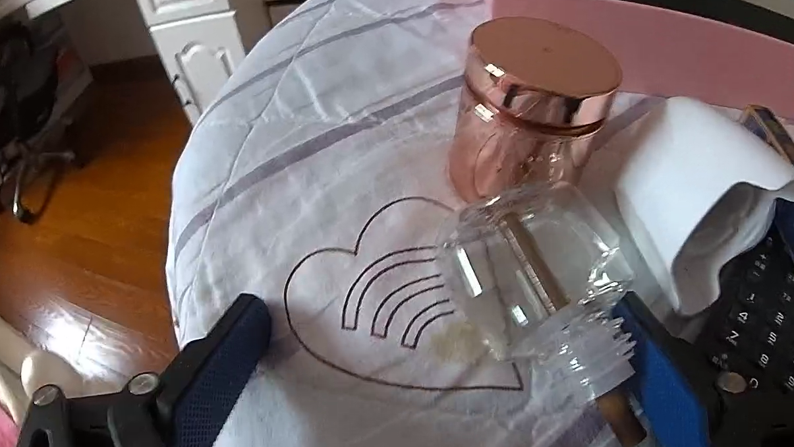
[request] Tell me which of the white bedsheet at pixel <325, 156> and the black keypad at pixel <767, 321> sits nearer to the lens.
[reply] Comparing how far the white bedsheet at pixel <325, 156> and the black keypad at pixel <767, 321> are from the camera, the nearer is the black keypad.
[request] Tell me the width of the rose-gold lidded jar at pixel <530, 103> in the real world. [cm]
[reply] The real width of the rose-gold lidded jar at pixel <530, 103> is roughly 4.0 centimetres.
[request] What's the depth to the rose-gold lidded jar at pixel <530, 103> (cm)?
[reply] Relative to the camera, the rose-gold lidded jar at pixel <530, 103> sits at a depth of 9.8 centimetres.
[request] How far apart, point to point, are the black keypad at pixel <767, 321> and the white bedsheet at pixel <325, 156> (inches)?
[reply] The vector from the black keypad at pixel <767, 321> to the white bedsheet at pixel <325, 156> has a length of 6.2 inches.
